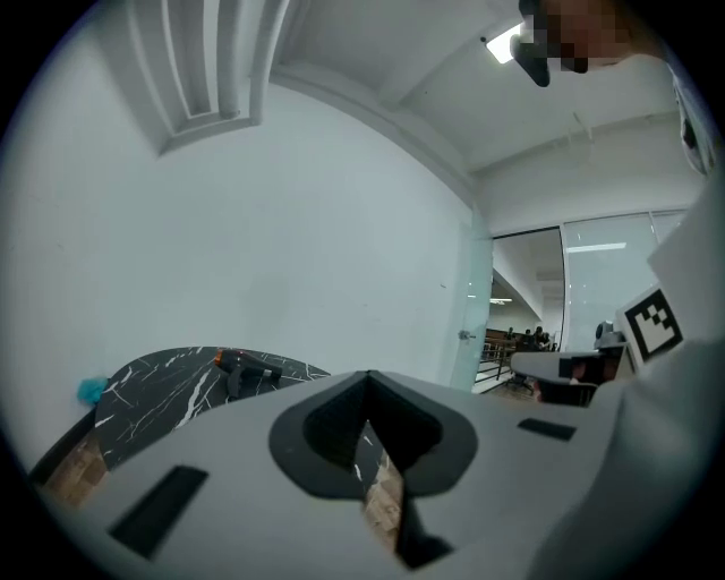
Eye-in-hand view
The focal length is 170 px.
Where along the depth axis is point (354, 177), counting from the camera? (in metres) 1.048 metres
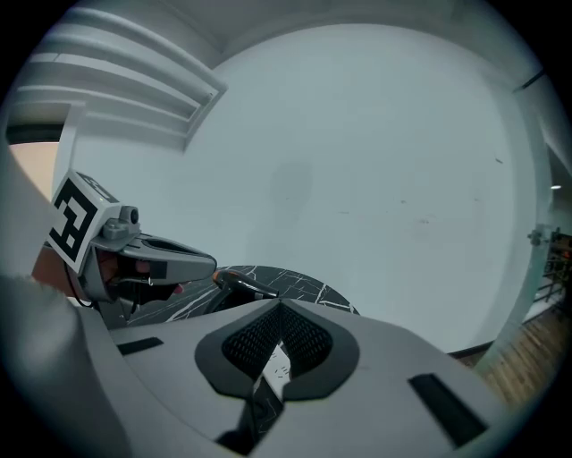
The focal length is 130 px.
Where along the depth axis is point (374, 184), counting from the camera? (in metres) 0.520 metres
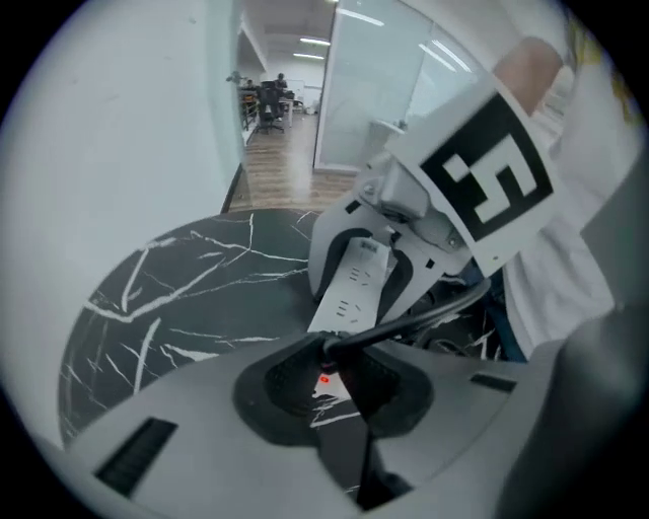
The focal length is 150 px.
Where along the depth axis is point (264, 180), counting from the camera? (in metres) 1.544 metres
